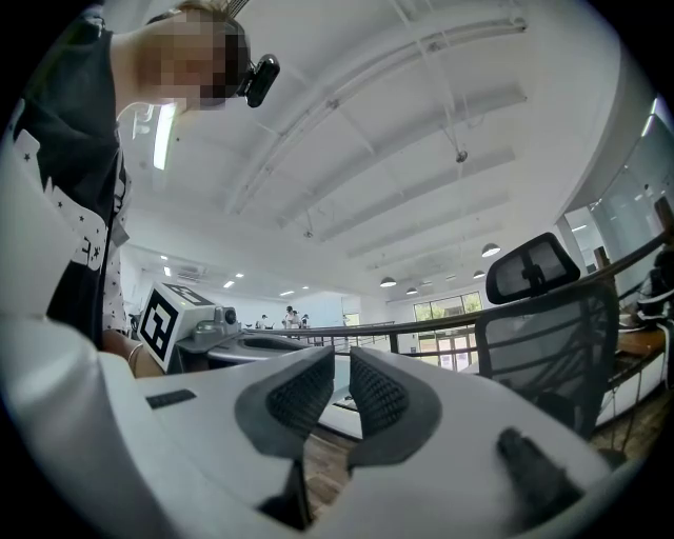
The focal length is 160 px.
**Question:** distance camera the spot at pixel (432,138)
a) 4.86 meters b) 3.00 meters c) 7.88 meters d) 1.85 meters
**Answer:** d

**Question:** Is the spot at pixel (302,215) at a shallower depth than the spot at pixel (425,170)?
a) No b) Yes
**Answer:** a

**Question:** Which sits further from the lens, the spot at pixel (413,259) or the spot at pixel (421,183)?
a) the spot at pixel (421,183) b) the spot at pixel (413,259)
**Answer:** b

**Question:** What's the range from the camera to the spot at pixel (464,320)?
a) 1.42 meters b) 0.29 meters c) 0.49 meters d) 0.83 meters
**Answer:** d

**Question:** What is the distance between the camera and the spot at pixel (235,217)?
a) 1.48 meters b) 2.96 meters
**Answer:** b

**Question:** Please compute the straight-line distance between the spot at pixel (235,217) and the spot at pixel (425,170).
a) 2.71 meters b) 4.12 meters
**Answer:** b

